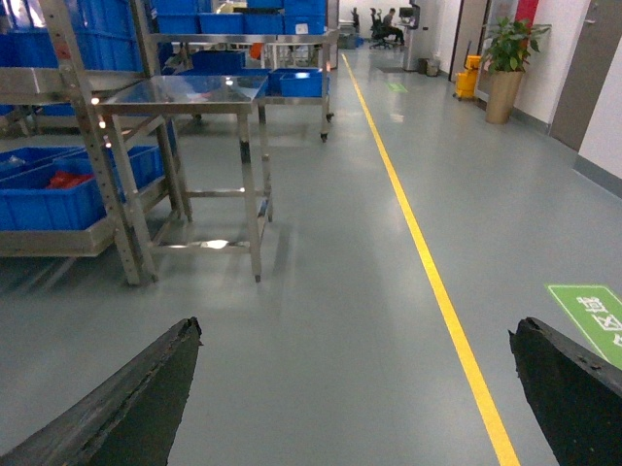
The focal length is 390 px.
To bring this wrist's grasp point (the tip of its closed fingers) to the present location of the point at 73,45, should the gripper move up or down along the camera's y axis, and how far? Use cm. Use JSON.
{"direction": "up", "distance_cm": 64.5}

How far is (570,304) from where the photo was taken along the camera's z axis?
1.640m

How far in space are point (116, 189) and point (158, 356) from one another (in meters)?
1.610

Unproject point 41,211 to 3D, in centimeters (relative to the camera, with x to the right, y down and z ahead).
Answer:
(-100.3, -10.9, 140.4)

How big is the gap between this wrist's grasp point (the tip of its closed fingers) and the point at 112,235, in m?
1.678

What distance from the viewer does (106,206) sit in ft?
4.930

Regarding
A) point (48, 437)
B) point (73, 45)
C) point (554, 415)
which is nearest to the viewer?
point (48, 437)

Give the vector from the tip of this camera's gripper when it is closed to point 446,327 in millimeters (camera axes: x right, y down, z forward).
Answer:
(488, 314, 1414)

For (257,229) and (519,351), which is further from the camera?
(257,229)

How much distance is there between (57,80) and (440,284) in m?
1.628

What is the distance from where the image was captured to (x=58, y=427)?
0.065m

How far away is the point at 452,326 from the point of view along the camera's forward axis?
4.987ft

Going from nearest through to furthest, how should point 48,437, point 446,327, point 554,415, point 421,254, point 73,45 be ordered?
1. point 48,437
2. point 554,415
3. point 73,45
4. point 446,327
5. point 421,254

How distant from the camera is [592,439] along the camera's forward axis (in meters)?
0.076

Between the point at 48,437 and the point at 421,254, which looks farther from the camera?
the point at 421,254

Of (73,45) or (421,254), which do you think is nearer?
(73,45)

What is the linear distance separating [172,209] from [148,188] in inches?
10.57

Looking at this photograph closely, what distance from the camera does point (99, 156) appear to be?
4.587 ft

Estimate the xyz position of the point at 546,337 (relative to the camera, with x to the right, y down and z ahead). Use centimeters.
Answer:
(5.3, 2.2, 9.1)

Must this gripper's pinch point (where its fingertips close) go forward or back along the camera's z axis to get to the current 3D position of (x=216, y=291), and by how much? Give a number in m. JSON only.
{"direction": "forward", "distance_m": 1.598}

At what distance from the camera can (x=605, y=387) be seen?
74 millimetres

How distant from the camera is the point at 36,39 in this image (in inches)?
61.41

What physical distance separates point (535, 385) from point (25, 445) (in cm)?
10.1

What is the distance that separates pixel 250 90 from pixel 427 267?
3.675ft

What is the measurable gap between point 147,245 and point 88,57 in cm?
78.5

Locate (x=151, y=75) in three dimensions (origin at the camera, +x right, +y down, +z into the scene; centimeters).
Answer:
(-79.4, -79.0, 184.2)

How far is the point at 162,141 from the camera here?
6.479 feet
